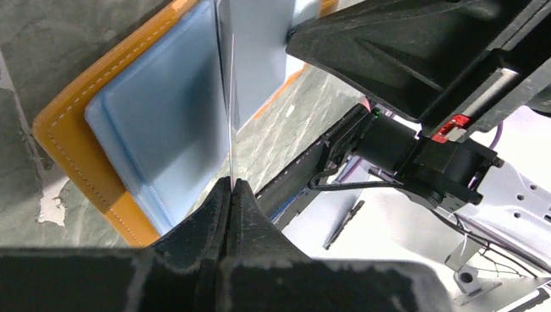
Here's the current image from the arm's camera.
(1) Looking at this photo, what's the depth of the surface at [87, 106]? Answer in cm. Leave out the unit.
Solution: 10.3
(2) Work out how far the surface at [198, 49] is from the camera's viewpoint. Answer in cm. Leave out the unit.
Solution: 13.5
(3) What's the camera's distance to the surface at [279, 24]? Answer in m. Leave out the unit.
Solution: 0.178
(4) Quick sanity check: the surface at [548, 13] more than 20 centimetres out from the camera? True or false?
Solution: false
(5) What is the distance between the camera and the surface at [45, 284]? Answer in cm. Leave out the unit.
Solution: 3.1
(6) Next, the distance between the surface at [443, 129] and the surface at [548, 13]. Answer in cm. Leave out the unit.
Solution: 6.4
